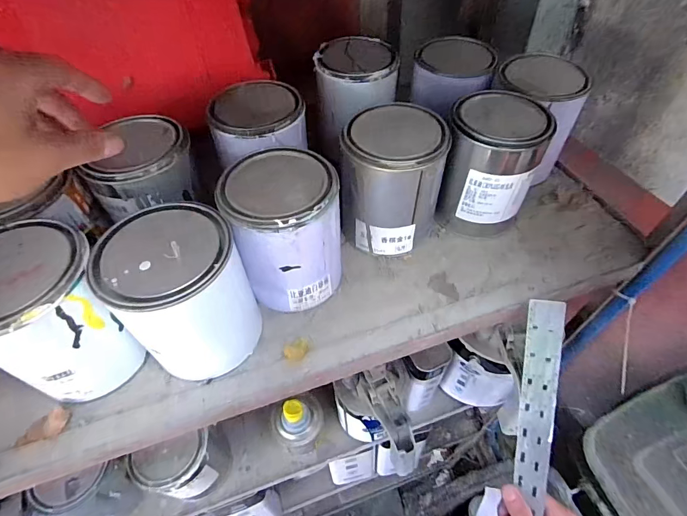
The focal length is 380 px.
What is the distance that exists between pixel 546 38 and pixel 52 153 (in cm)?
77.5

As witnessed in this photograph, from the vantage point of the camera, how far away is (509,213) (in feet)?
1.43

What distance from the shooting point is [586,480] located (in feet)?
2.72

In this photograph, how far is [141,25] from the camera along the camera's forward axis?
1.488ft

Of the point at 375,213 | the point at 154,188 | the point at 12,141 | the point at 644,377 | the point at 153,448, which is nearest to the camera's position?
the point at 12,141

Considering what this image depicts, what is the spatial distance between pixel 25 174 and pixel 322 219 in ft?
0.63

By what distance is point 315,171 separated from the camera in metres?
0.34

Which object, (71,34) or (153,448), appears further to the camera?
(153,448)

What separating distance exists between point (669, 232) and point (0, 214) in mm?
627

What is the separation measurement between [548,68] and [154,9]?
472mm

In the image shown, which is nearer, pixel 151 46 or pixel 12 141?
pixel 12 141

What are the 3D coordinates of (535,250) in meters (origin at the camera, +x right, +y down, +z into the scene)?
(0.226, -0.008, 0.450)

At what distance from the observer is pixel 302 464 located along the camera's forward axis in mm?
622

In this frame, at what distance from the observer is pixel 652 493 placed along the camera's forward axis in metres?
0.73

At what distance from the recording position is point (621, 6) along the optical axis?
608 millimetres

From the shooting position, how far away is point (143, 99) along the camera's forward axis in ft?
1.54

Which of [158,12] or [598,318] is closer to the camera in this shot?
[158,12]

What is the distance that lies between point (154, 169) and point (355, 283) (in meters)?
0.23

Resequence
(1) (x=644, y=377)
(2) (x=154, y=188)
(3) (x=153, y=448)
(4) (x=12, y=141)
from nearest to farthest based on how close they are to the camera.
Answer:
(4) (x=12, y=141) → (2) (x=154, y=188) → (3) (x=153, y=448) → (1) (x=644, y=377)

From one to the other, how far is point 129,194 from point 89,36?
23.2cm

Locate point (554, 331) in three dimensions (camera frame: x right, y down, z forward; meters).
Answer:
(0.208, 0.072, 0.377)

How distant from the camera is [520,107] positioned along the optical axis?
40.0cm

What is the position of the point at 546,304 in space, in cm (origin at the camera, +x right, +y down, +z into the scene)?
(19.8, 4.6, 37.3)
